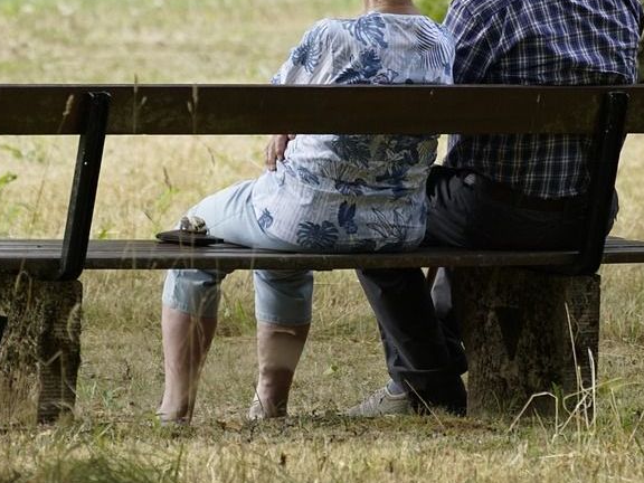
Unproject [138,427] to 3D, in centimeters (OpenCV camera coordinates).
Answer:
(-47, 47, 965)

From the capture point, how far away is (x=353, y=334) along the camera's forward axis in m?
13.9

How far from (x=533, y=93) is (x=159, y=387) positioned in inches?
101

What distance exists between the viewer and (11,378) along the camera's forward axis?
952cm

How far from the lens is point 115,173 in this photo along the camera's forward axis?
19.2 m

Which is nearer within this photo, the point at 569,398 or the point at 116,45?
the point at 569,398

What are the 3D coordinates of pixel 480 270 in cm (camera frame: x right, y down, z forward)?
(45, 8, 1088)

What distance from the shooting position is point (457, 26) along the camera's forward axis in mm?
10605

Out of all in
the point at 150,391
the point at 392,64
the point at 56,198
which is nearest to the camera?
the point at 392,64

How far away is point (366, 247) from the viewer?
10.1 m

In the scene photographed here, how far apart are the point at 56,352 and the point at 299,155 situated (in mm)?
976

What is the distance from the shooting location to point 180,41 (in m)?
35.6

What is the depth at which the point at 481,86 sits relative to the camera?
973 cm

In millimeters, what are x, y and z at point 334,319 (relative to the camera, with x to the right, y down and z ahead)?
(48, 290, 14123)

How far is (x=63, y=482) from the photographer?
7.71 meters

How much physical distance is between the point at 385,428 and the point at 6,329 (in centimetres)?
115

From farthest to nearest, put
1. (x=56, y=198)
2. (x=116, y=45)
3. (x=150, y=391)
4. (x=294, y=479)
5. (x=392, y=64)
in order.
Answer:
(x=116, y=45) → (x=56, y=198) → (x=150, y=391) → (x=392, y=64) → (x=294, y=479)

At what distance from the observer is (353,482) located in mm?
8399

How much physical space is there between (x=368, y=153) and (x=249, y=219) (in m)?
0.40

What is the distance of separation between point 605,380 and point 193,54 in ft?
74.4

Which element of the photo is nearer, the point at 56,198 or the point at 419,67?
the point at 419,67

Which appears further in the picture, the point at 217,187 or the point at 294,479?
the point at 217,187

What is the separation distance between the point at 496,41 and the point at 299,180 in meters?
0.77
